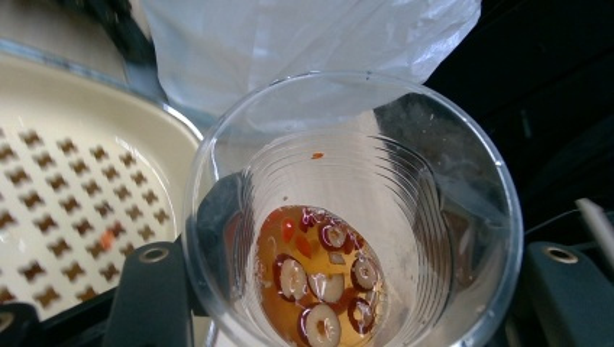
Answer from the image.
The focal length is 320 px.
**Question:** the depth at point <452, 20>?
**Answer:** 22.5 cm

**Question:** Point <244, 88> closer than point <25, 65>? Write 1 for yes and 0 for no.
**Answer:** 0

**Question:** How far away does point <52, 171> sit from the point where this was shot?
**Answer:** 13.6 cm

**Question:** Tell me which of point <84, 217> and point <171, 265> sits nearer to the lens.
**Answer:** point <171, 265>

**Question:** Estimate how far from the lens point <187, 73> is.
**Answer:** 25.2 cm

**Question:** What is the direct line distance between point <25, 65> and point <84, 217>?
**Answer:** 6.6 cm

